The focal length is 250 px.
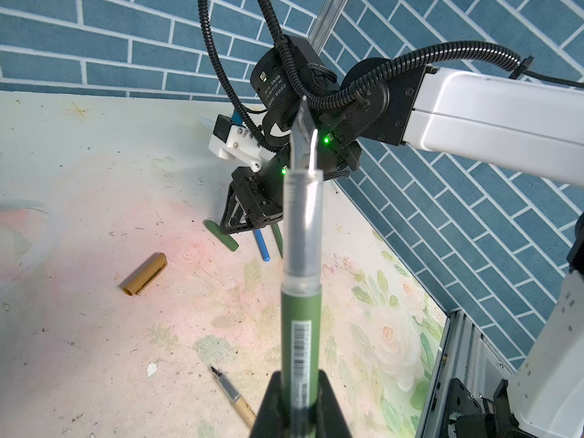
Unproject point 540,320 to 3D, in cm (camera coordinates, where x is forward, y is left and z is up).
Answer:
(52.0, -55.5, -21.1)

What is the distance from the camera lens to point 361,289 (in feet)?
1.56

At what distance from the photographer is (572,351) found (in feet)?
0.70

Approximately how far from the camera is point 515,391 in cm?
28.3

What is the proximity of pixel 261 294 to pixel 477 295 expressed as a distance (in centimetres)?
56.0

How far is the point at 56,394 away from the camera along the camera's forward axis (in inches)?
8.07

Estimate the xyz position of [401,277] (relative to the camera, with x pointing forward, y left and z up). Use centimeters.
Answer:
(57.0, -26.1, -13.2)

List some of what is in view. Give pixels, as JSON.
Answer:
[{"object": "green pen", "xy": [302, 265]}]

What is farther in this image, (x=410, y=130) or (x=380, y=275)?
(x=380, y=275)

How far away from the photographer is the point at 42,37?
13.54 inches

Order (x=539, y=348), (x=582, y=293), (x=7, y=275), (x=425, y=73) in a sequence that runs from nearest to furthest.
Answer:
(x=425, y=73)
(x=582, y=293)
(x=7, y=275)
(x=539, y=348)

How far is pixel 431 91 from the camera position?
18.0 cm

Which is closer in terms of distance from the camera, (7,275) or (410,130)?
(410,130)

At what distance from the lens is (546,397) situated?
0.23 metres

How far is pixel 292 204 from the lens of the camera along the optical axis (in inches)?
2.43

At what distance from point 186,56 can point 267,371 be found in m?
0.52

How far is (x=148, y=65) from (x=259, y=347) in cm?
47.3

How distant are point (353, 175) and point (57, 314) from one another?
25.64 inches
